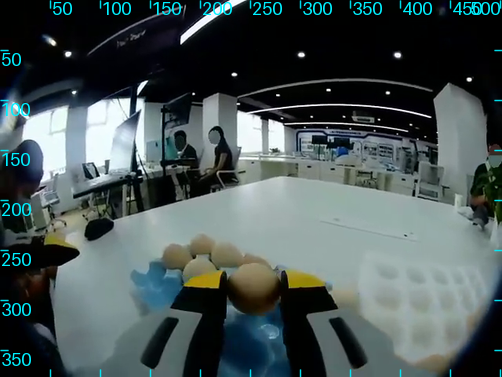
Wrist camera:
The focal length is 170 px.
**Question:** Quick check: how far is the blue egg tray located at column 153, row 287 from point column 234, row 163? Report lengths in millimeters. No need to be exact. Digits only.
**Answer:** 2320

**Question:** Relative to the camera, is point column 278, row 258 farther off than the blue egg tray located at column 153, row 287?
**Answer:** yes

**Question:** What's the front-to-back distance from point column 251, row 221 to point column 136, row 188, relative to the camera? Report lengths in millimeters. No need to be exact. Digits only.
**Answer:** 206

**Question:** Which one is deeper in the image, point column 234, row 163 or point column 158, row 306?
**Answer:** point column 234, row 163

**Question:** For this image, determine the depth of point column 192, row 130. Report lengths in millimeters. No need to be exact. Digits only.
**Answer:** 4899

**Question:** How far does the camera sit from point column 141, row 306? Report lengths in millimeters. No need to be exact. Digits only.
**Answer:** 136

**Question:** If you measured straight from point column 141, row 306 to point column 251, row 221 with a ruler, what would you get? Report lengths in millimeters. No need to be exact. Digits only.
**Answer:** 320

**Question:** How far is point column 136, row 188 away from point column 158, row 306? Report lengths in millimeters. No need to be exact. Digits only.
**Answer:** 678

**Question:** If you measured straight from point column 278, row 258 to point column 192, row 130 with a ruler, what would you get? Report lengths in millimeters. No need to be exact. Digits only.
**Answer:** 5530

